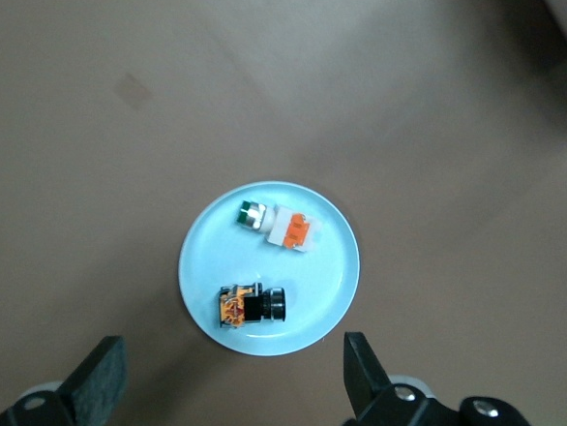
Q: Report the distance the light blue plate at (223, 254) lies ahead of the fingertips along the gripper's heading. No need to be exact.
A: around 22 centimeters
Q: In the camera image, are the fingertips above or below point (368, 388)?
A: above
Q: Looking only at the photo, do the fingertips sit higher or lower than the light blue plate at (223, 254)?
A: lower
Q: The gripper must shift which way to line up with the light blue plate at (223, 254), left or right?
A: left
